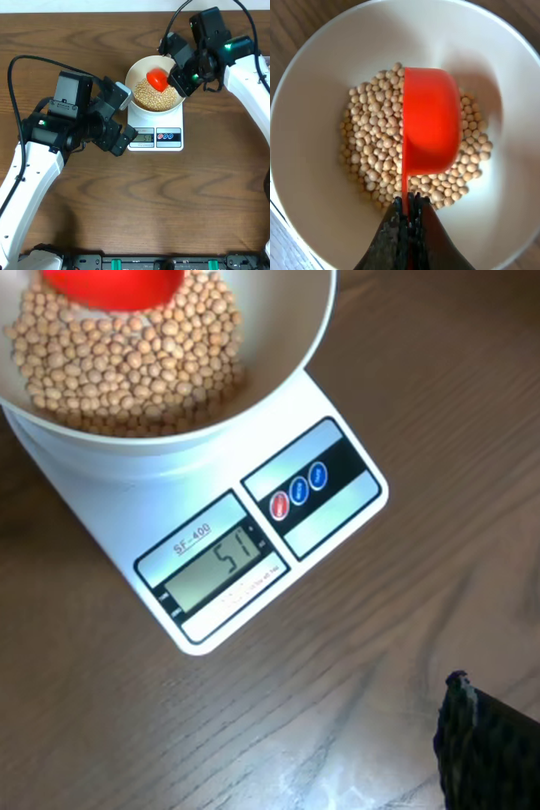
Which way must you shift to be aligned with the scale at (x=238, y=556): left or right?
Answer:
Right
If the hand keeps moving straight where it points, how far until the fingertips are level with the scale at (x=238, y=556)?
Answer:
0.161 meters
